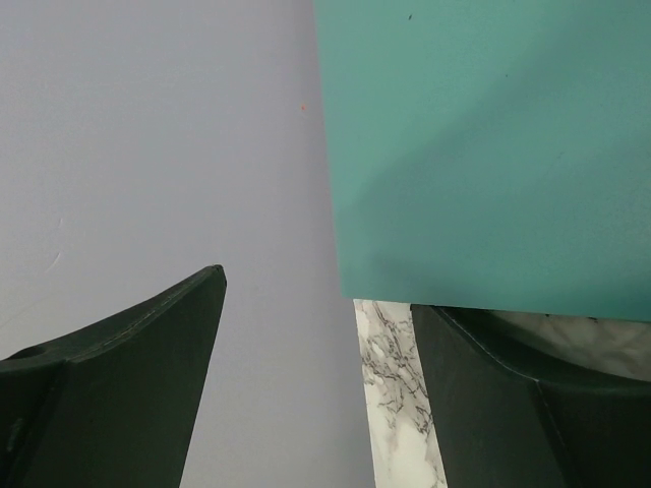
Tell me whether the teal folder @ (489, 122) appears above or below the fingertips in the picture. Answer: Above
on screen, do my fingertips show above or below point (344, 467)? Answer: Above
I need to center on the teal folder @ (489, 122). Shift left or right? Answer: Right
